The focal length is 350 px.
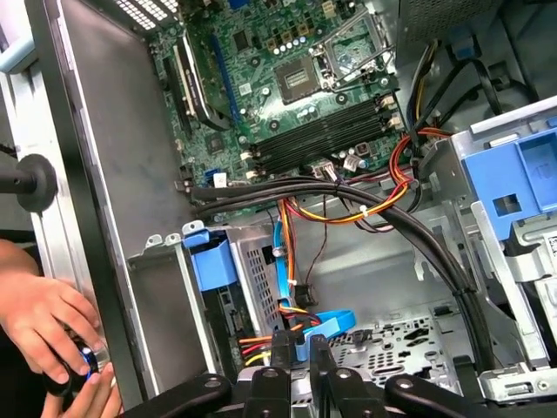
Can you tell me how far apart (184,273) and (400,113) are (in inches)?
9.72

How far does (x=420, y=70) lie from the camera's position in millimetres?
312

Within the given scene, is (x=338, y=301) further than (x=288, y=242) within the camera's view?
Yes

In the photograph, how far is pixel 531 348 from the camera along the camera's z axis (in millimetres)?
176

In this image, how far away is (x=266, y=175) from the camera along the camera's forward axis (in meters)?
0.365

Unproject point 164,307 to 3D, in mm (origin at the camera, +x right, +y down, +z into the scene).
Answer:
(-101, 84, 304)

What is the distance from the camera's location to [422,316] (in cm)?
33.6

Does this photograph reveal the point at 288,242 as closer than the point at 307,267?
Yes

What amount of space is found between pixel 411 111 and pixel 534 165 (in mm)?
162

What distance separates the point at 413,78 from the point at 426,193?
0.355 ft

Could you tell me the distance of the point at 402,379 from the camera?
105mm

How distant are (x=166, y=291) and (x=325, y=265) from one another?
6.39 inches

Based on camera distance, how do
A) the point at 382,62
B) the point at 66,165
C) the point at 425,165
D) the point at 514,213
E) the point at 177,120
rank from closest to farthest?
the point at 514,213
the point at 66,165
the point at 425,165
the point at 382,62
the point at 177,120

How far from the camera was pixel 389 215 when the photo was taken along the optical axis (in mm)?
255

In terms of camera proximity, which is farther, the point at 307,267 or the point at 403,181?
the point at 307,267

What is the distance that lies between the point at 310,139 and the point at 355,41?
107 mm

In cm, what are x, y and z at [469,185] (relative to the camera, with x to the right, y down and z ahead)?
(10.1, -1.5, 18.1)

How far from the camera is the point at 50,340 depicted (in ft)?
1.343

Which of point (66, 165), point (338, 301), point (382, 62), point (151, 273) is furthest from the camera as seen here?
point (338, 301)

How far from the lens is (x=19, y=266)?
49.6 cm

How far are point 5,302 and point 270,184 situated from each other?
0.391m

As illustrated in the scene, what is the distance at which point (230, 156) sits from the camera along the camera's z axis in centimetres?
38.4

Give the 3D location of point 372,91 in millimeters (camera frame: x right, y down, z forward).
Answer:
(92, -119, 337)
